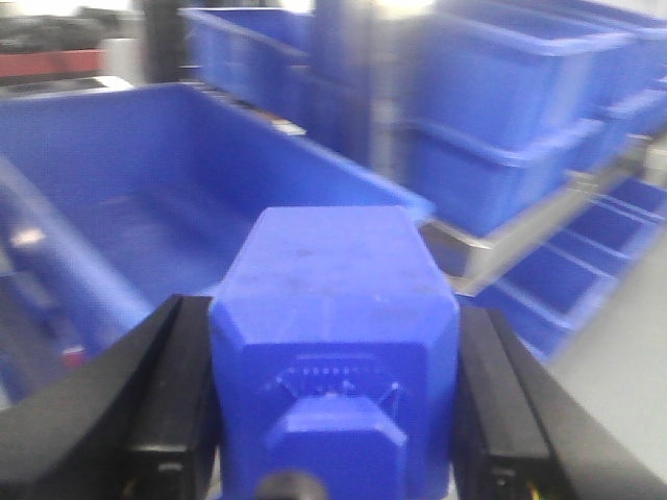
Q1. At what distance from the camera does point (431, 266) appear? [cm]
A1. Estimated at 10.2 cm.

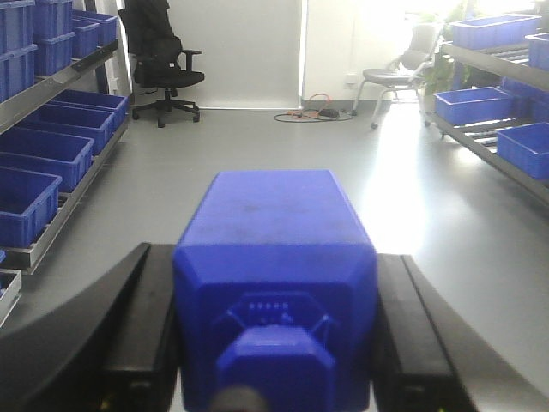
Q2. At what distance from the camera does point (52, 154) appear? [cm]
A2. Estimated at 220.5 cm.

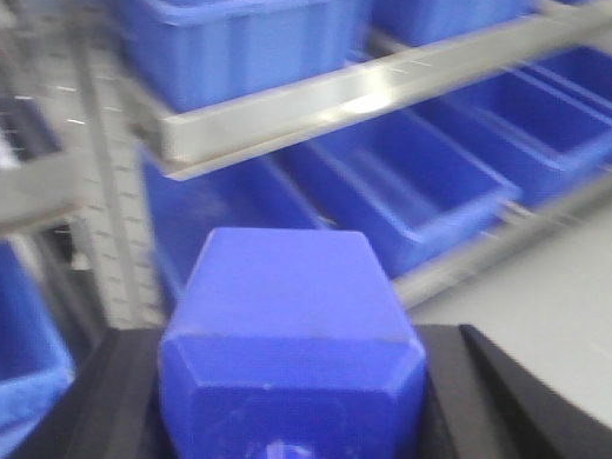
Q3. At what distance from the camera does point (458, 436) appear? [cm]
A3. Estimated at 8.2 cm.

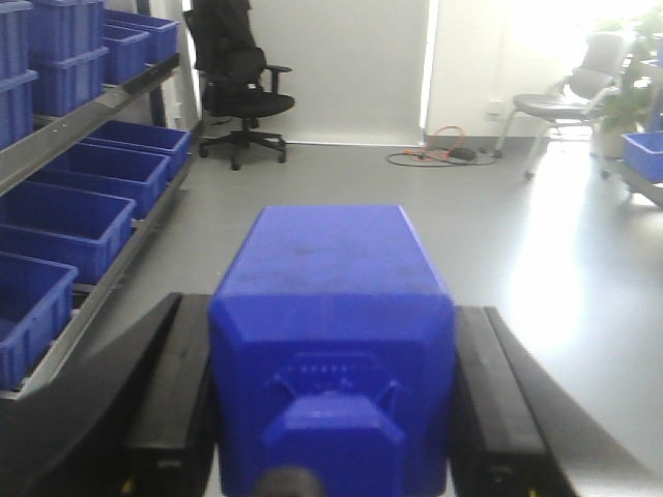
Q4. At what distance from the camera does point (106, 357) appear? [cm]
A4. Estimated at 8.3 cm.

